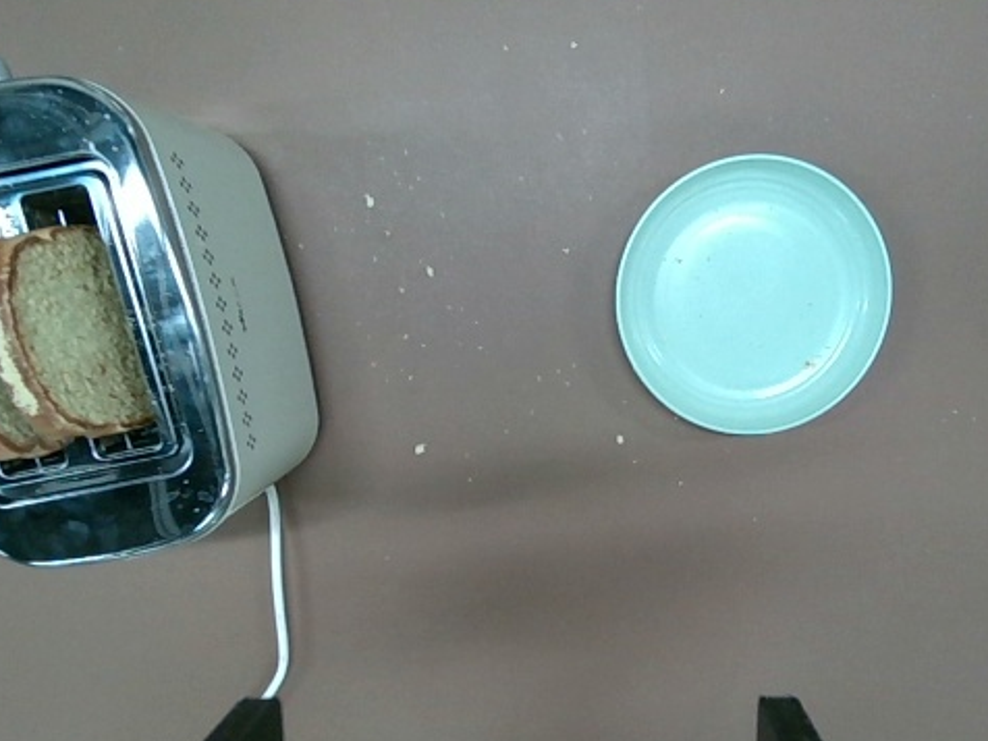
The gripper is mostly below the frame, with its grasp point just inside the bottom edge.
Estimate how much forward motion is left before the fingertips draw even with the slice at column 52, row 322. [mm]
229 millimeters
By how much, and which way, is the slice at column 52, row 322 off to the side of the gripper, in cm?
Left by 24.2 centimeters
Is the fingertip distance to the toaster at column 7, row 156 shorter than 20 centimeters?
No
